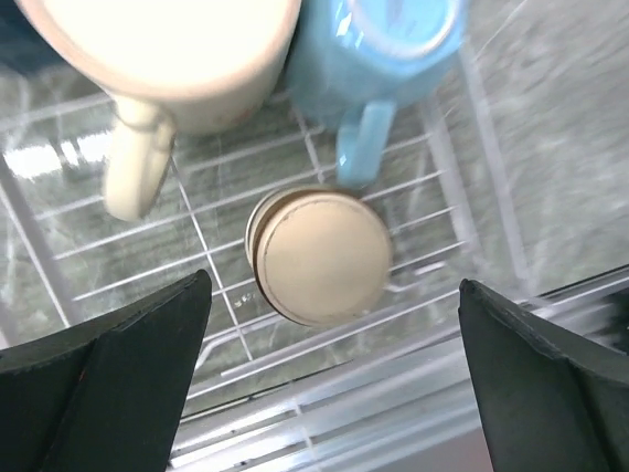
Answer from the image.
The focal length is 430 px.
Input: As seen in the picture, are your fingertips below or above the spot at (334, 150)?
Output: In the picture, the fingertips are below the spot at (334, 150).
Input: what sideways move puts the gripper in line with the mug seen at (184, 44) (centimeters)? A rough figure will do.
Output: Just about 6 centimeters left.
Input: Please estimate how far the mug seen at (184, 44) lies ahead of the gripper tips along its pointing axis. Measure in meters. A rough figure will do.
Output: I'd say 0.07 meters.
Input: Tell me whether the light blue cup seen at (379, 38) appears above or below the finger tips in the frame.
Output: The light blue cup seen at (379, 38) appears above the finger tips in the frame.
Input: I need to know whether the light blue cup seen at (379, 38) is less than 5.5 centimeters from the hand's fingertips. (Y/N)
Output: N
